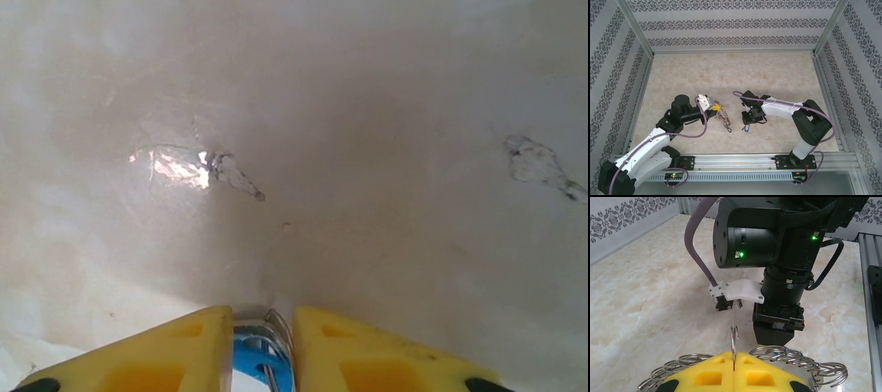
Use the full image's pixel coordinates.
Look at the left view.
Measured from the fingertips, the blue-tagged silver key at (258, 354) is 1.0 cm away.
